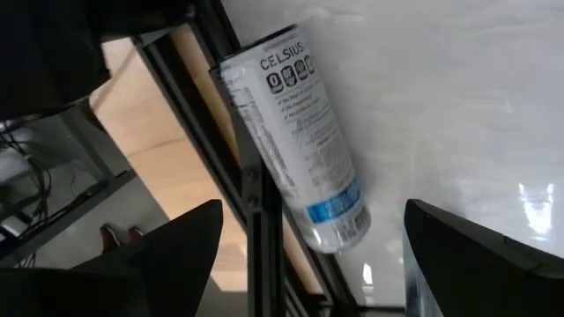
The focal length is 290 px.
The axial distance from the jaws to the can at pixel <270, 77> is 2.9 inches.
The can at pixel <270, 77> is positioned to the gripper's left.
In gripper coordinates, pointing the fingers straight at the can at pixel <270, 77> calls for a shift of 0.7 inches to the left and 1.7 inches up.
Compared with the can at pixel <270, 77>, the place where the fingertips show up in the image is lower.
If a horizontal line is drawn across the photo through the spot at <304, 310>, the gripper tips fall above it.
